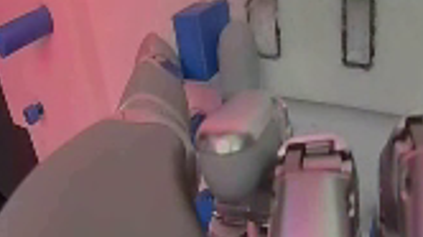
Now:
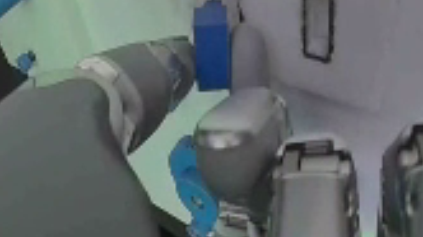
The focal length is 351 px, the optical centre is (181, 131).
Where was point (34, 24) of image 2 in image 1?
[47, 70]
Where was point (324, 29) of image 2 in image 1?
[365, 32]
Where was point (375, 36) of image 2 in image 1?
[415, 32]
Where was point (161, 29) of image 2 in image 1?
hidden
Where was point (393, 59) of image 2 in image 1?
out of view
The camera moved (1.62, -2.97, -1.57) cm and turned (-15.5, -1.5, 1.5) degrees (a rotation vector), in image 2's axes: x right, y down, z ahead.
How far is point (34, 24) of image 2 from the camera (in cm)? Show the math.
Same point in image 1: (47, 70)
Lens distortion: too large to triangulate
Depth by eye ≈ 23.7 cm
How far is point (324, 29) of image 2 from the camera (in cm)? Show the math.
Same point in image 1: (365, 32)
Lens distortion: too large to triangulate
Depth by eye ≈ 11.4 cm
